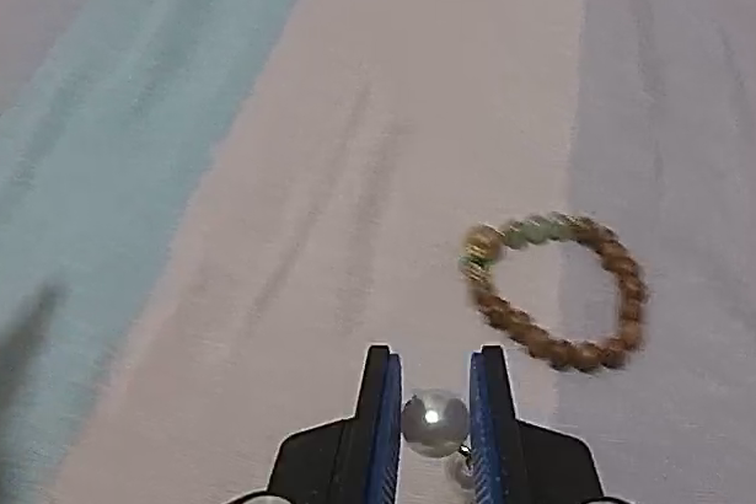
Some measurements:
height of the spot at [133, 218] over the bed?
0.0 centimeters
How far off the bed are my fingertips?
8.0 centimeters
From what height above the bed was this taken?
19.8 centimeters
